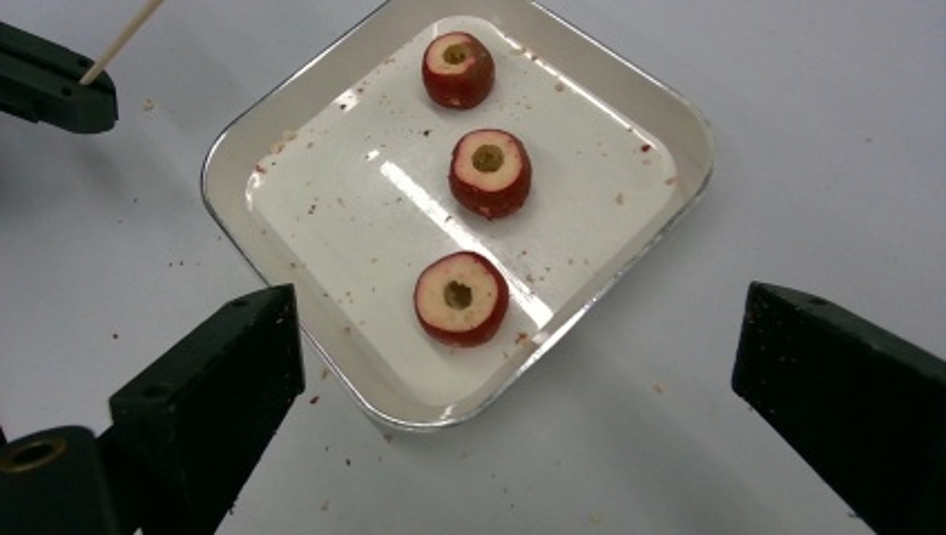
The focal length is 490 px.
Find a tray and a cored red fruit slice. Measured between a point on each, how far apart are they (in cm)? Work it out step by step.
Tray: at (333, 206), depth ≈ 19.2 cm
Cored red fruit slice: at (491, 166), depth ≈ 17.1 cm
Offset across the image ≈ 6.3 cm
Depth offset = 19.2 - 17.1 = 2.1 cm
Total distance = √(offset across the image² + depth offset²) = √(6.3² + 2.1²) = 6.6 cm
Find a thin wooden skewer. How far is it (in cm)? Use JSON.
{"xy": [88, 81], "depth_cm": 16.4}
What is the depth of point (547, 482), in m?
0.150
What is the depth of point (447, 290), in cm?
15.4
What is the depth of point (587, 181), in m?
0.181
